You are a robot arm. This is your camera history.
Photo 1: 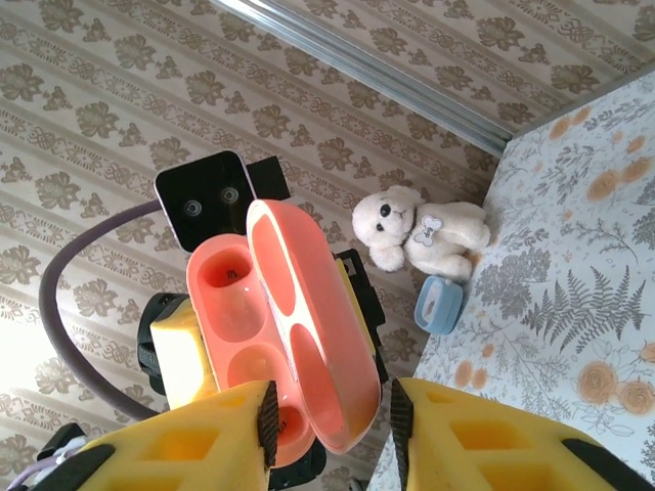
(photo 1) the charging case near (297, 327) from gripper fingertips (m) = 0.019
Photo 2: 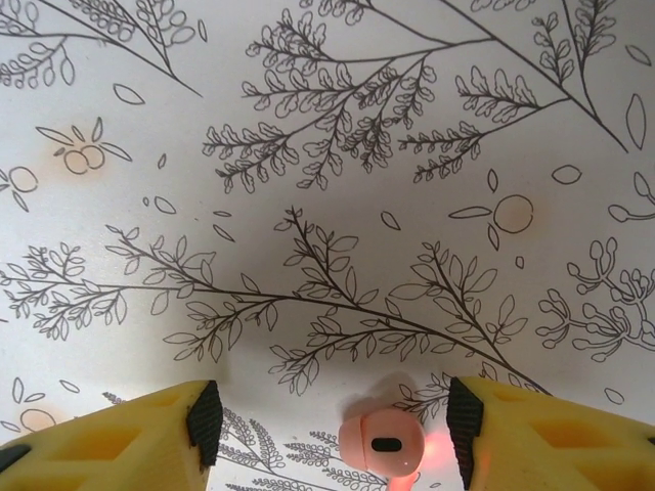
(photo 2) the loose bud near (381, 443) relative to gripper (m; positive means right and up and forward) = 0.011, -0.012, -0.003
